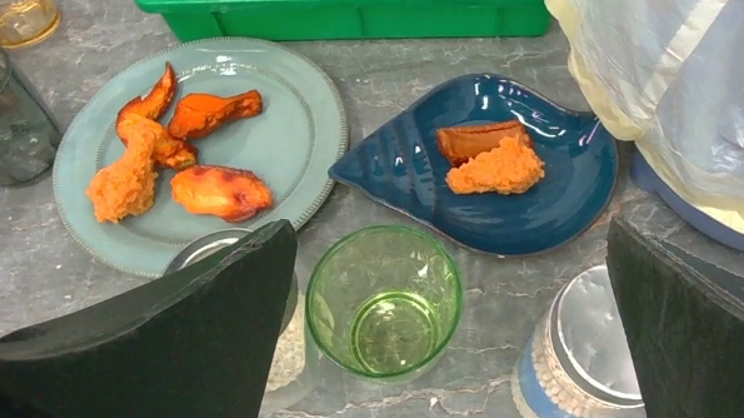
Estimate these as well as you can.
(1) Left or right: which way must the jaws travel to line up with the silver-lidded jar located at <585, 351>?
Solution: Right.
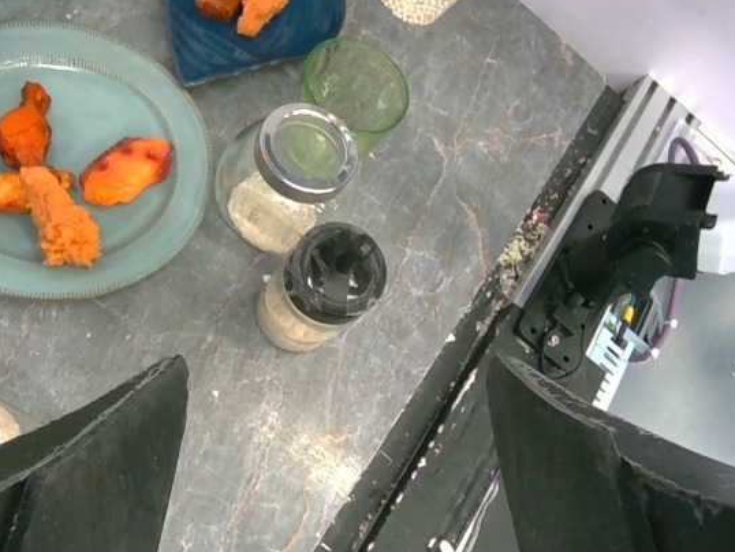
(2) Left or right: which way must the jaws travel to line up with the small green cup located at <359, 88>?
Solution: Right.
